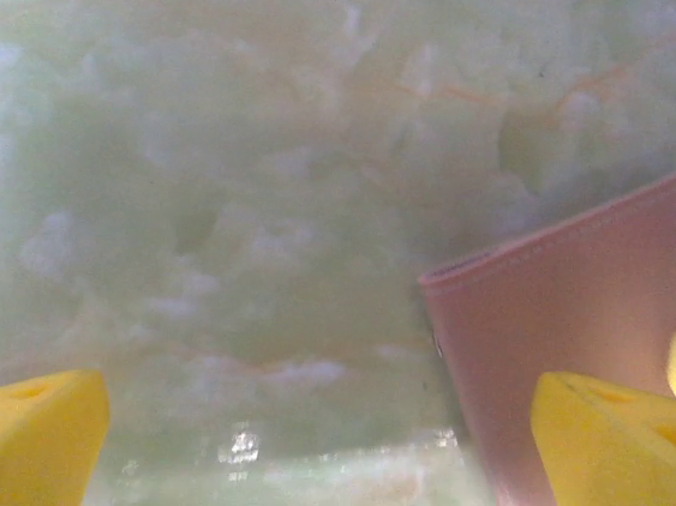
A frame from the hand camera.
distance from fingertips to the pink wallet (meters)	0.06
